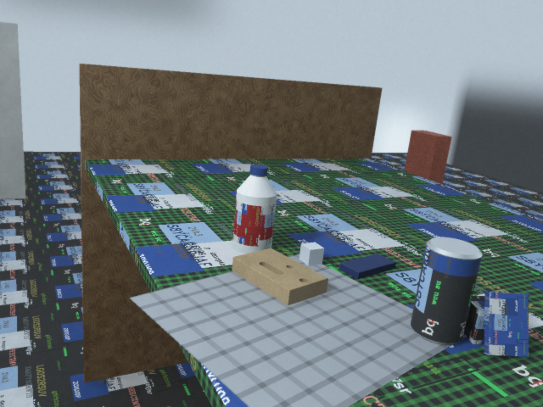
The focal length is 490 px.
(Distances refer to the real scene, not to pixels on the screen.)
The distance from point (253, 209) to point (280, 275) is 14.6cm.
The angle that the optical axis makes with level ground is 16°.
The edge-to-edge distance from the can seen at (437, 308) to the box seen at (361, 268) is 13.1cm.
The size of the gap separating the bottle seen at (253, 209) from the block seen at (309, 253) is 5.6cm.
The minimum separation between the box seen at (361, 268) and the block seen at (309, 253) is 3.1cm.
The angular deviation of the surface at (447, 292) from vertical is 0°.
